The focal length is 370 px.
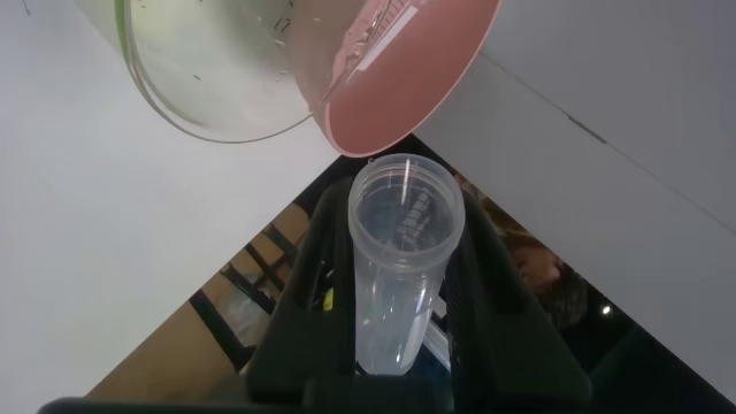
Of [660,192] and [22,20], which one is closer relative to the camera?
[22,20]

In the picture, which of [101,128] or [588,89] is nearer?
[101,128]

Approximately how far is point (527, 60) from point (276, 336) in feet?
1.266

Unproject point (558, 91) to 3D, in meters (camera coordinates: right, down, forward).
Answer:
(0.192, -0.119, 0.369)

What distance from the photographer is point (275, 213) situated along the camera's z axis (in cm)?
38.8

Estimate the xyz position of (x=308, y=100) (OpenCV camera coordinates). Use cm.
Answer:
(-3.2, -6.3, 21.1)

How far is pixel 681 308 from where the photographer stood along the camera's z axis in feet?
1.592

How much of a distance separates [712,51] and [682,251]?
26.1 centimetres

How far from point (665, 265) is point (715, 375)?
0.259 m

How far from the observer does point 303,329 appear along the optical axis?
0.251 feet

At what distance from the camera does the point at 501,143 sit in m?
0.541

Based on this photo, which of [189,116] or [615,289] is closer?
[189,116]

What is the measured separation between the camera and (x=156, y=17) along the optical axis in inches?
6.74

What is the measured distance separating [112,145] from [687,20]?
349 mm

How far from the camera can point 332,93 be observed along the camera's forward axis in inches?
7.35

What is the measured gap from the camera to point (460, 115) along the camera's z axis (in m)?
0.574

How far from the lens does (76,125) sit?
18.1 centimetres
